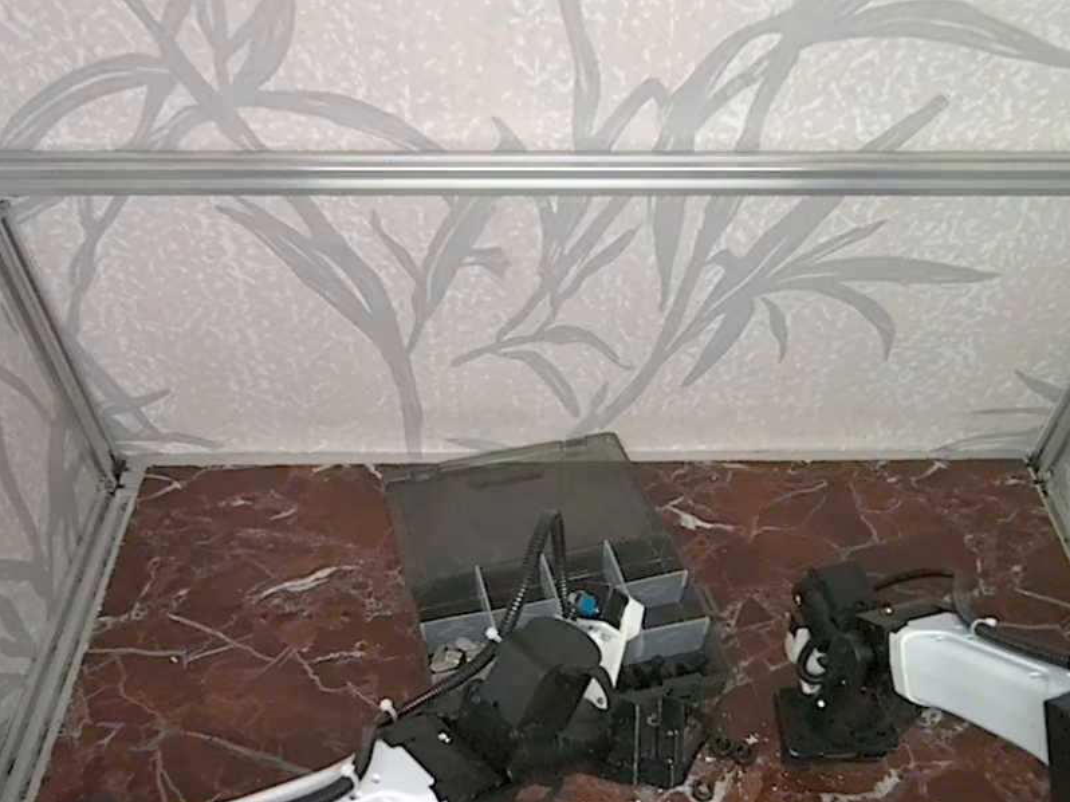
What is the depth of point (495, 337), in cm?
115.1
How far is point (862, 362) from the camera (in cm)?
118.4
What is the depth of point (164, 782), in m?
0.966
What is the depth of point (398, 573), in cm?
112.4
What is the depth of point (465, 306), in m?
1.115
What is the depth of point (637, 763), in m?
0.732
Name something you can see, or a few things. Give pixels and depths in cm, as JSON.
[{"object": "grey compartment organizer box", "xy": [463, 574], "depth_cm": 105.5}]
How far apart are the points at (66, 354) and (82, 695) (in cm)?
39.1
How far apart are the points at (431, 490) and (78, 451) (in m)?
0.439
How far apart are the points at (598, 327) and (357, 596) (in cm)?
41.3
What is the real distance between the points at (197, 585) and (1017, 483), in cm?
99.9
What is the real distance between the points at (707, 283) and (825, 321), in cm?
15.3
